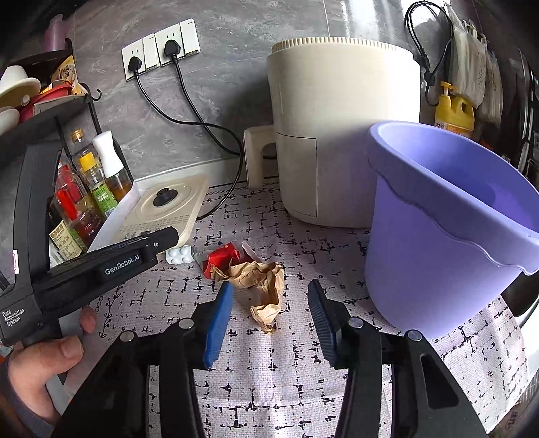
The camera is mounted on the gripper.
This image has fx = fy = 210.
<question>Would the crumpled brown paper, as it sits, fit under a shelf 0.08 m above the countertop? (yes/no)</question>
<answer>yes</answer>
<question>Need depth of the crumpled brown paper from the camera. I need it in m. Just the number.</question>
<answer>0.208</answer>
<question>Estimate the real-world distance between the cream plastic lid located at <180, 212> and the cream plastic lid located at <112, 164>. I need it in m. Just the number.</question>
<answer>0.233</answer>
